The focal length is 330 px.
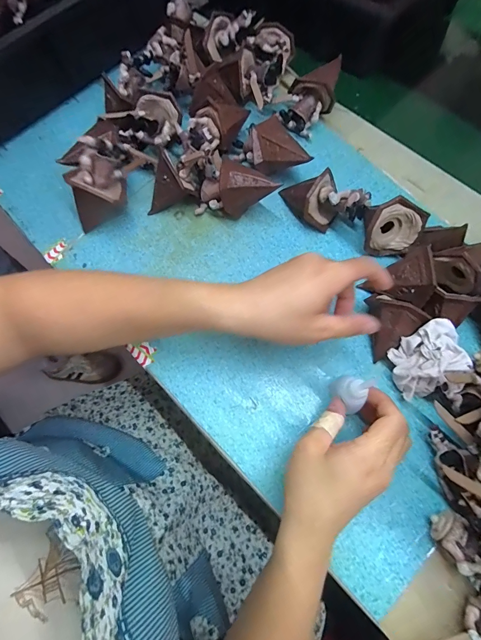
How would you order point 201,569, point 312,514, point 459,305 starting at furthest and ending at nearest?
point 201,569 → point 459,305 → point 312,514

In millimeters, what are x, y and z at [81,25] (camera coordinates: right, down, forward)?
(-205, -382, 430)

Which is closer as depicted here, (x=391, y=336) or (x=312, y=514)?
(x=312, y=514)

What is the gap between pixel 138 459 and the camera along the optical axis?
1.449 ft

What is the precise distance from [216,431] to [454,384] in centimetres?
22.5

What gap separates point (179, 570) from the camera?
357mm

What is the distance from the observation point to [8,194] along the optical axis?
0.431 m

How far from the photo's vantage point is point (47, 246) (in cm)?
39.6

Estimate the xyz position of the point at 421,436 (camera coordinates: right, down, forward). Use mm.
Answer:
(176, 113, 322)

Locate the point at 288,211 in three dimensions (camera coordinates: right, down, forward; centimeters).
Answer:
(6.1, -13.6, 41.6)

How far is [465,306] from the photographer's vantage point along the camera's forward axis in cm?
32.2

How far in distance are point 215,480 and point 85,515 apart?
0.289 m

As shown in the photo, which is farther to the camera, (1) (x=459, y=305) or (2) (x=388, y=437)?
(1) (x=459, y=305)

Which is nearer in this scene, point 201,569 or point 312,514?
point 312,514

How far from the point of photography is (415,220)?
0.358 meters

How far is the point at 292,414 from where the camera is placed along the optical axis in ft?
1.083

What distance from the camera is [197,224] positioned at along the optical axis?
0.407m

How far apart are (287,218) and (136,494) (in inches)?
14.59

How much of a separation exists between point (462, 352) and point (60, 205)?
475 mm

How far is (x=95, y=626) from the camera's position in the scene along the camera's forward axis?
0.169 m

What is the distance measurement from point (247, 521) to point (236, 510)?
20 millimetres

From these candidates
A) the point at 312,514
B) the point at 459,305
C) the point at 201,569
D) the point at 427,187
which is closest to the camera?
the point at 312,514

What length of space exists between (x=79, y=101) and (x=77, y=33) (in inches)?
3.09
